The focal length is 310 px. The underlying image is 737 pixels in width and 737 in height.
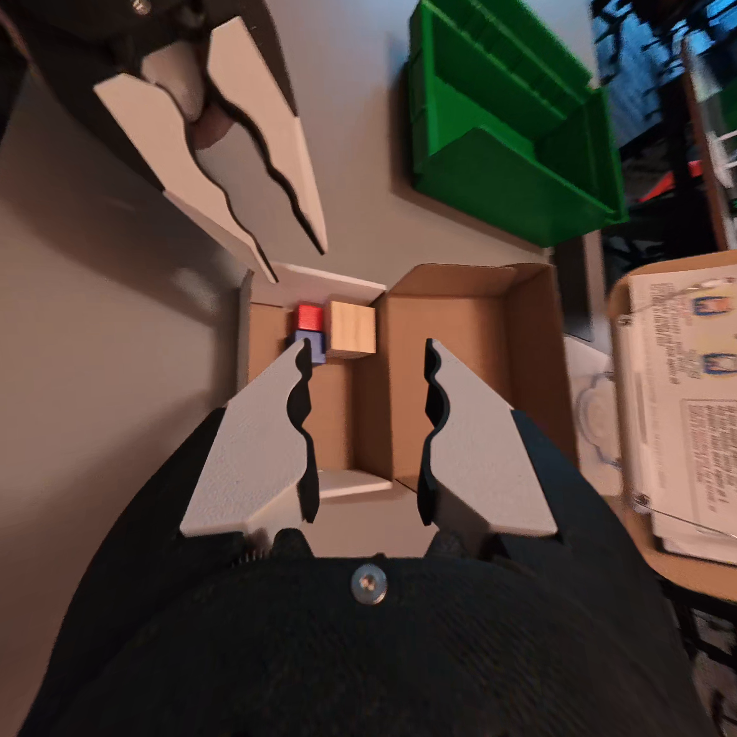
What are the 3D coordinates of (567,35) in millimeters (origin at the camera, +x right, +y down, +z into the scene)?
(391, -653, 607)

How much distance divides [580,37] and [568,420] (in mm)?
893

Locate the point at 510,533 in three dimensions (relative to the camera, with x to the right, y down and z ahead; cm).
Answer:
(2.8, 3.3, 6.1)

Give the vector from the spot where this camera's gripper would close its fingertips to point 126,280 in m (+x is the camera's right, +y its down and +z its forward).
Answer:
(-0.165, -0.045, 0.058)

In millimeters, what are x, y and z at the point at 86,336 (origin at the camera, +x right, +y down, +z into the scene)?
(-179, -21, 196)

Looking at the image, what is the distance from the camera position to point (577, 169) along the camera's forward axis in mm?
456

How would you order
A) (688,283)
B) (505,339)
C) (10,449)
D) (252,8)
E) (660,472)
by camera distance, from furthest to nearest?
(688,283), (660,472), (505,339), (10,449), (252,8)

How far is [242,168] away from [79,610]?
0.31m

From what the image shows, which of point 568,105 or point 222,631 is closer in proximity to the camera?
point 222,631

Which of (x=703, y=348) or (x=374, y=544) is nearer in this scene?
(x=374, y=544)

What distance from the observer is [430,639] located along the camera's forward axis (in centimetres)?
4.4

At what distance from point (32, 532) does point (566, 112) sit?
2.433 feet

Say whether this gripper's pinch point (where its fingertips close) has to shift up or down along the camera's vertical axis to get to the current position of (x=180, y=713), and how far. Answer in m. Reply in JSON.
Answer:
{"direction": "down", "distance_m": 0.057}

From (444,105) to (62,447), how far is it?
0.54 metres

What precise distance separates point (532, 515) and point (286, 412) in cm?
6.5

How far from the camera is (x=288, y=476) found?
2.79 inches

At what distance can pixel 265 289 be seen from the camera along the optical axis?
0.23 m

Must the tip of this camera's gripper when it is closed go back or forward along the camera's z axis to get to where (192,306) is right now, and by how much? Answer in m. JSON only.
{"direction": "forward", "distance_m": 0.076}

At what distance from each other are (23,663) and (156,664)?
22.9 centimetres

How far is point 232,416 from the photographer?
88 mm

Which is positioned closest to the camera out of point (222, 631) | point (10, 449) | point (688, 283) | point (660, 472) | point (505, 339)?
point (222, 631)

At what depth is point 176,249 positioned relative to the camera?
9.03 inches

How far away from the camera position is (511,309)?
256 millimetres

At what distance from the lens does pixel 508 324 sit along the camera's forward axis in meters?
0.26

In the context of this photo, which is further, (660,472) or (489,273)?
(660,472)

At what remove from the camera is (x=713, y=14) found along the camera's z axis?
3.27 meters

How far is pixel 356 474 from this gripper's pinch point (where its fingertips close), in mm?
139
